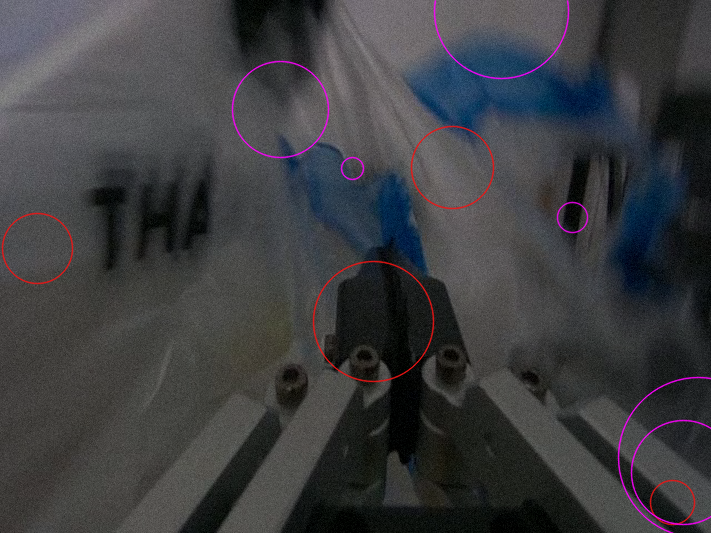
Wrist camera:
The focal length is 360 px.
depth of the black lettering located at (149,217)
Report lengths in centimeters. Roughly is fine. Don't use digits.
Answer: Eighteen centimetres
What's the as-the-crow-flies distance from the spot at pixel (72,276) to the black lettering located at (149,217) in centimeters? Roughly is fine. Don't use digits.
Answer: Four centimetres
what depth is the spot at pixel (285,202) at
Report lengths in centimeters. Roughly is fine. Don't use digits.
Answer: Twenty-five centimetres
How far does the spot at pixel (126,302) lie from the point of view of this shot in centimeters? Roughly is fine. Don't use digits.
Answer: Seventeen centimetres
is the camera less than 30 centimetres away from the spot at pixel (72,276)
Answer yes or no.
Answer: Yes
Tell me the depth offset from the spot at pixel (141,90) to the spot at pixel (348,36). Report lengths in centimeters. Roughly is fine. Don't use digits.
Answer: Ten centimetres
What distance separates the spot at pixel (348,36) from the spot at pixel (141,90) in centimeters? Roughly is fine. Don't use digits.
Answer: Fifteen centimetres
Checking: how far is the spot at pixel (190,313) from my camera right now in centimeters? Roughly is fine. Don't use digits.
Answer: Twenty-one centimetres
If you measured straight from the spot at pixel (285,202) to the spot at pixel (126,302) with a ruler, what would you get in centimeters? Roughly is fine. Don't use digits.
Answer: Eleven centimetres
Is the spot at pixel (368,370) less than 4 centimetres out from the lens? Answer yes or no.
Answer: No
